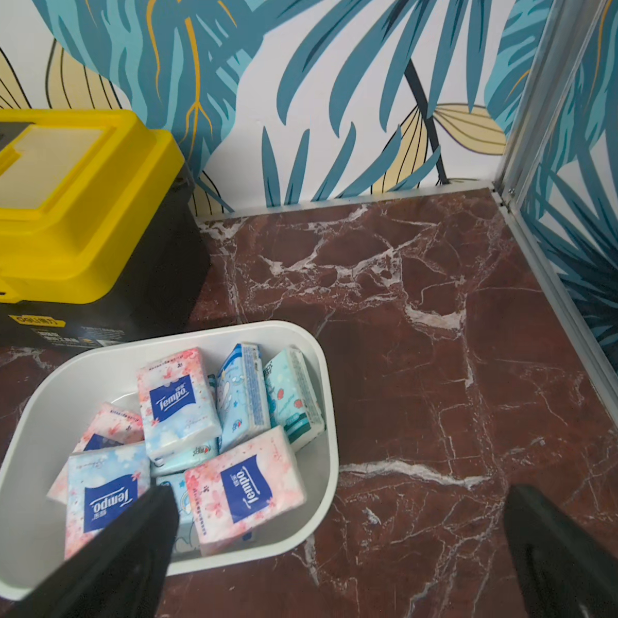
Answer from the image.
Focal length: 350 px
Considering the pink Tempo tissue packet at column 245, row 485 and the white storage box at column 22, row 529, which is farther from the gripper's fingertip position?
white storage box
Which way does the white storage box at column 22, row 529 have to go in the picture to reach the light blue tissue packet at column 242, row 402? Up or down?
up
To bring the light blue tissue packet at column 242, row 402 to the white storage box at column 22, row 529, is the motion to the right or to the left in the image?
left
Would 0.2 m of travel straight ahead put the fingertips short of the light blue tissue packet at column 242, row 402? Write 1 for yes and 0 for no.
0
